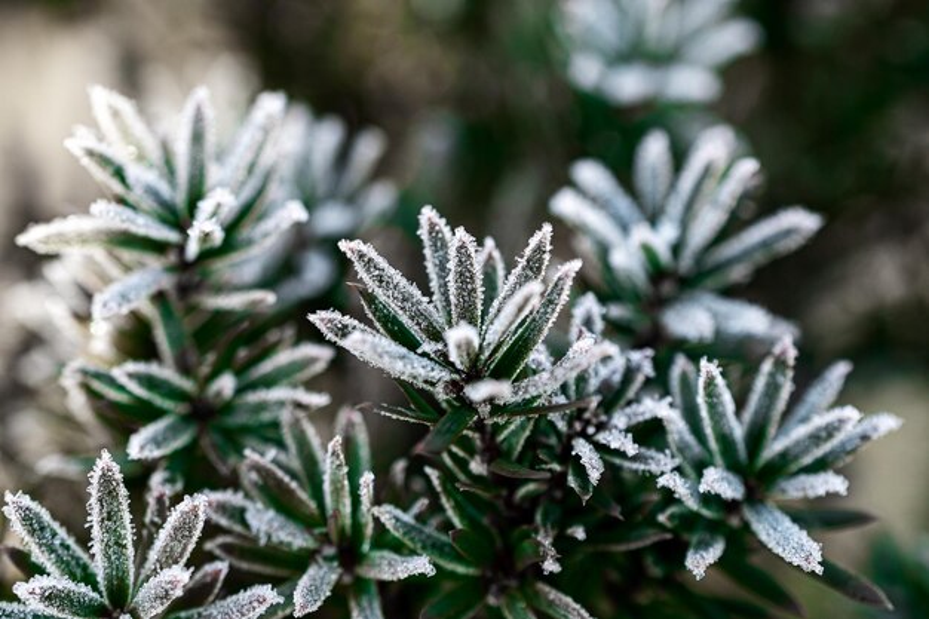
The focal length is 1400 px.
[INFO] the frosty leaf cluster at (680,242) distance from viewpoint: 27.7 centimetres.
[INFO] the spot at pixel (628,495) or the rosette of leaves at (462,328) farther away: The spot at pixel (628,495).
[INFO] true distance the frosty leaf cluster at (680,242) to the rosette of leaves at (462,328): 8.2 centimetres.
[INFO] the spot at pixel (772,374) camera range: 24.3 centimetres.
